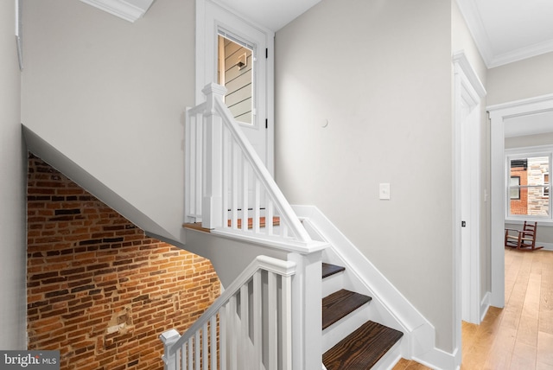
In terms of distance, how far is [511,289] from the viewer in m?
3.34

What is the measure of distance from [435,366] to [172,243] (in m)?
2.19

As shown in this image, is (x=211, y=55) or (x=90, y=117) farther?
(x=211, y=55)

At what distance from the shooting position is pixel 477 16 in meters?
2.22

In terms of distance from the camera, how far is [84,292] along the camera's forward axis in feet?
8.84

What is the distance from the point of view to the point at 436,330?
1835 millimetres

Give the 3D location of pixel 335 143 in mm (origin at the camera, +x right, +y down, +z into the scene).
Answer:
(552, -383, 2445)

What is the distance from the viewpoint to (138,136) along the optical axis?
190 centimetres

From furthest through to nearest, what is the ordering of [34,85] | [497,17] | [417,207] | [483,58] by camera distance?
[483,58] > [497,17] > [417,207] > [34,85]

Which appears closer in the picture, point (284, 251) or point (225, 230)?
point (284, 251)

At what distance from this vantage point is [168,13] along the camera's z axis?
2092 millimetres

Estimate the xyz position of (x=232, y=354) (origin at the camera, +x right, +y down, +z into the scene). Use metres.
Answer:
(-0.24, 0.93, 1.44)

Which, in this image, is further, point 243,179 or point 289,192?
point 289,192

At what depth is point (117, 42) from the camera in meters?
1.81

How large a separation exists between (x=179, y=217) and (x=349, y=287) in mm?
1540

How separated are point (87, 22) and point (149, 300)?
282 cm

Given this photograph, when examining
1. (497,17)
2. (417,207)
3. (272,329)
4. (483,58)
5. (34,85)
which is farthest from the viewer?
(483,58)

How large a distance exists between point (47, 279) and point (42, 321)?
0.38 meters

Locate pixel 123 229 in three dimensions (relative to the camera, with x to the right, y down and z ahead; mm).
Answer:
(-1710, 499, 2938)

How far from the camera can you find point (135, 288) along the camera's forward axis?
300 centimetres

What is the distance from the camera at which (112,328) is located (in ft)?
9.36

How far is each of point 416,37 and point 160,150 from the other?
2.10 m

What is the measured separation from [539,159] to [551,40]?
5076 mm
